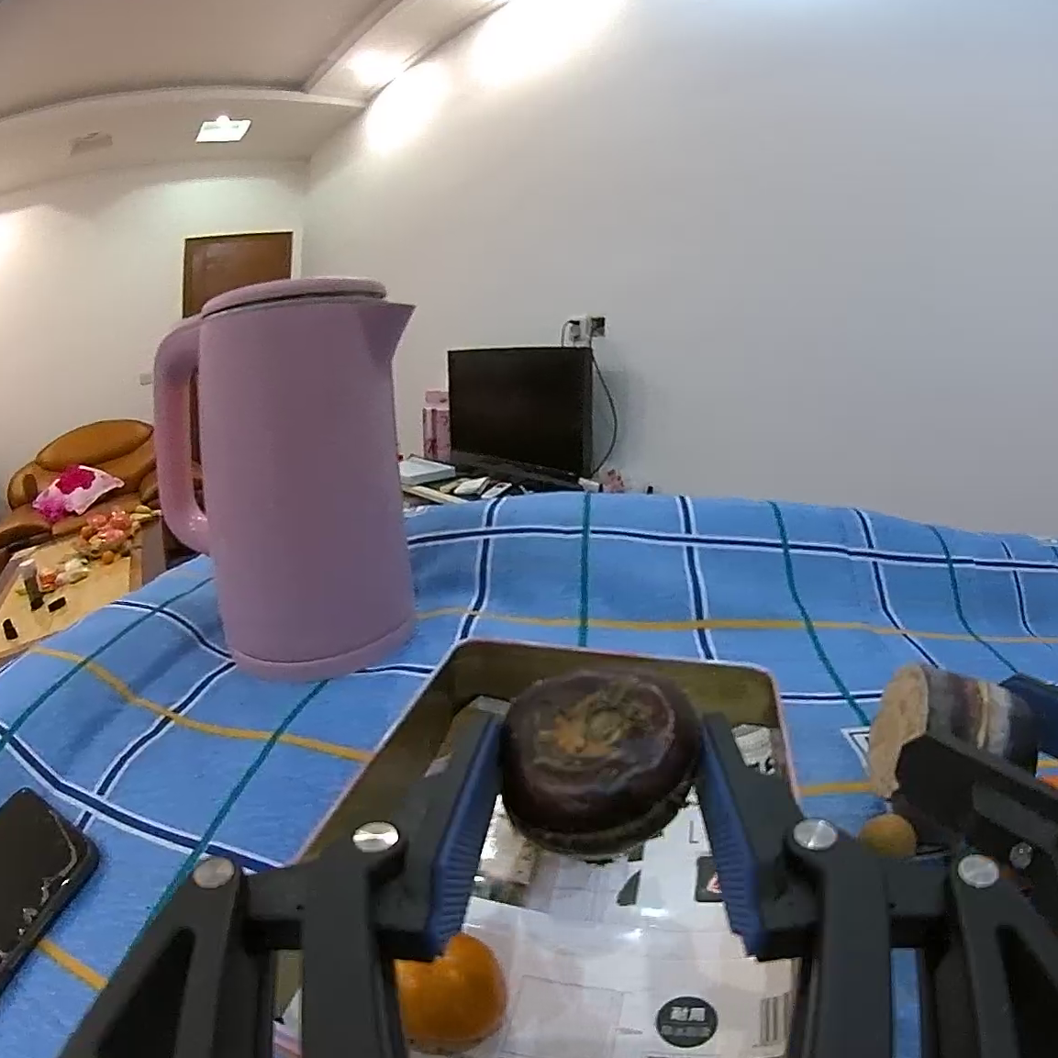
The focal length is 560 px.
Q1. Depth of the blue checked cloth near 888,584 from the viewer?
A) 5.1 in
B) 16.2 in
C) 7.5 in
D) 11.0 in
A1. B

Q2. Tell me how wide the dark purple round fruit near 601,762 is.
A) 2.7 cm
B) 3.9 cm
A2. B

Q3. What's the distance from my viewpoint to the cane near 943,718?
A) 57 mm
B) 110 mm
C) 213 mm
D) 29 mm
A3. B

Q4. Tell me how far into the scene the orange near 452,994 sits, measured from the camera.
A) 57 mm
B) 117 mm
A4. B

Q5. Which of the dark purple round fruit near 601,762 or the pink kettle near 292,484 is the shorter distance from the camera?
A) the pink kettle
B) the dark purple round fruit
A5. B

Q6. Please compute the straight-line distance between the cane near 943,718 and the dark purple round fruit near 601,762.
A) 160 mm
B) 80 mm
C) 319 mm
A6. B

